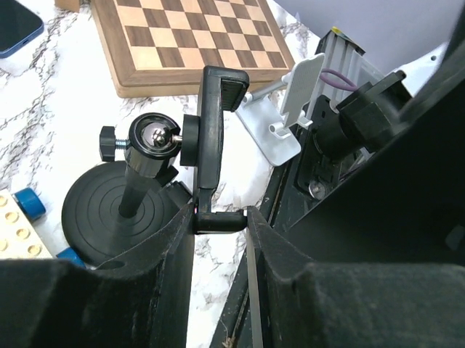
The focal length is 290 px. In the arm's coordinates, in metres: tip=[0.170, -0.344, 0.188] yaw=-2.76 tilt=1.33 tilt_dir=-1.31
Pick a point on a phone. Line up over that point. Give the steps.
Phone: at (22, 25)
Going straight down, the gripper lands at: (222, 213)
Gap right in the image ~ -0.170 m
Gap up in the image ~ 0.229 m
Image right, in the arm's axes = (cos(yaw), sin(yaw)) = (cos(-2.76), sin(-2.76)) = (-0.928, -0.372)
Image up, in the arm's axes = (-sin(yaw), cos(yaw)) = (0.372, -0.928)
Move = gap right * image right + gap up * image up = -0.170 * (-0.928, -0.372) + 0.229 * (0.372, -0.928) = (0.243, -0.149) m
Target = tip + move = (0.170, -0.344) + (0.243, -0.149) = (0.413, -0.493) m
Distance to move = sqrt(0.243**2 + (-0.149)**2) = 0.285 m
Lined up before moving (within 0.02 m)? 0.285 >= 0.02, so no
